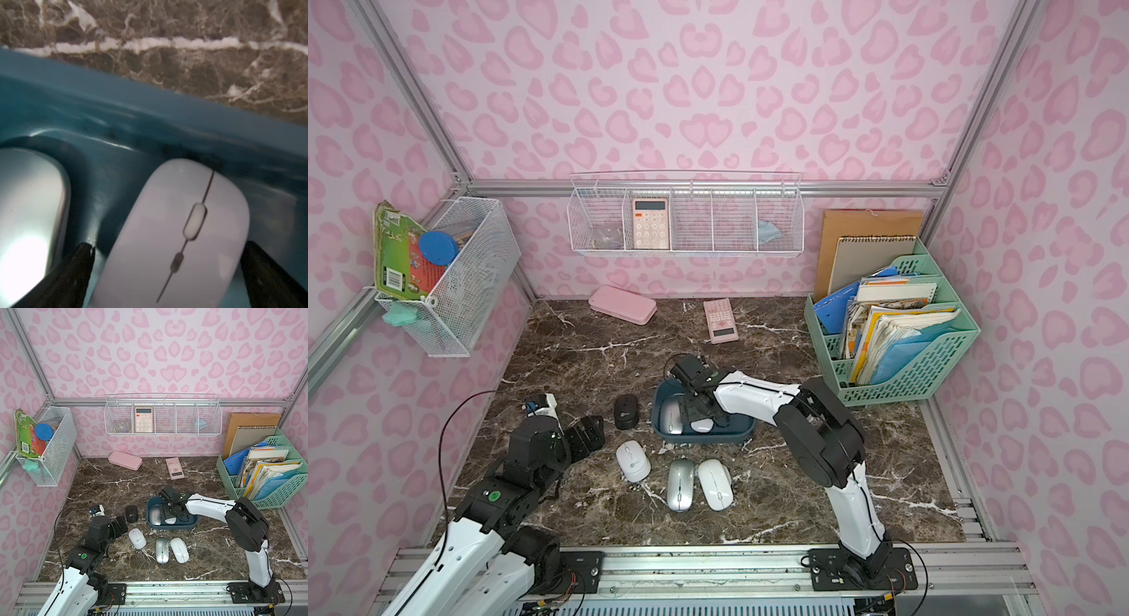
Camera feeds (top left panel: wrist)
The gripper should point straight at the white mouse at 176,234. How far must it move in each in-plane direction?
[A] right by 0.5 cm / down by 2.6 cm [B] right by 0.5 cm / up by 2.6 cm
B
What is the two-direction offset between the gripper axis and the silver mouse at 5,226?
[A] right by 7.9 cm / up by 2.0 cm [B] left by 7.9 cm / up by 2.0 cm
B
